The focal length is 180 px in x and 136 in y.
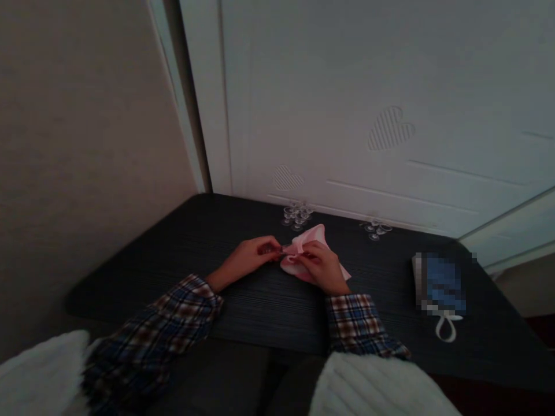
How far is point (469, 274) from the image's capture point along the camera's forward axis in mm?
366

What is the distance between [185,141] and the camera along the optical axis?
0.43 metres

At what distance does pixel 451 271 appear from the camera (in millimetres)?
311

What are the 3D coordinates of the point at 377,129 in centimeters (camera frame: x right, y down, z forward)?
(18.4, -19.1, 31.6)

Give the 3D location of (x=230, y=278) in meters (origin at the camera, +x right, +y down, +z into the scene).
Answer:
(-0.073, 0.148, 0.299)

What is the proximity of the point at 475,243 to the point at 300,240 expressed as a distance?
585 mm

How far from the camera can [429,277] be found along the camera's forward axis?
0.32m

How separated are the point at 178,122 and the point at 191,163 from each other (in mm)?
116

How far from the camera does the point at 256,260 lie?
321 mm

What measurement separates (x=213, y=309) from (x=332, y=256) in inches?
7.91

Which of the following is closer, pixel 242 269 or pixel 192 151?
pixel 242 269

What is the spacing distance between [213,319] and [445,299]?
411 mm

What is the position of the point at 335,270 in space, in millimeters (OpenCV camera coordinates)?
(99, 141, 298)

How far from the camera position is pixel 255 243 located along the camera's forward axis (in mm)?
328

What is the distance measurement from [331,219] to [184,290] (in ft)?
1.31

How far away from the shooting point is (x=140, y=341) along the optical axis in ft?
0.73

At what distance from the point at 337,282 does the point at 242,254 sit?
0.17 meters

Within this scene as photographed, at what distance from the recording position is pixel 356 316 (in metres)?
0.24

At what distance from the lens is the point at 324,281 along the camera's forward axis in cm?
29.6
